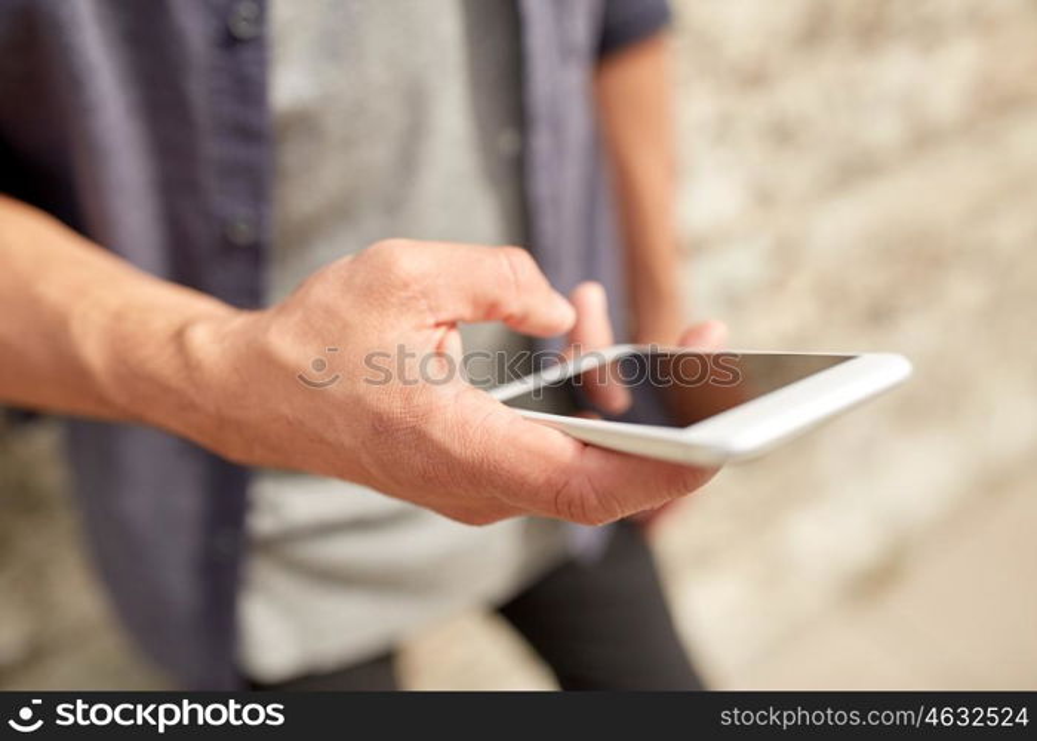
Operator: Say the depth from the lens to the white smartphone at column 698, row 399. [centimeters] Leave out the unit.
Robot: 42.1
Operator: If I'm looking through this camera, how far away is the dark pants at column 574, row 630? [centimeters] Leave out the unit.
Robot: 65.9
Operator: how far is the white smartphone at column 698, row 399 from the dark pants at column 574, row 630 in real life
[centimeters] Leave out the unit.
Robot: 26.7
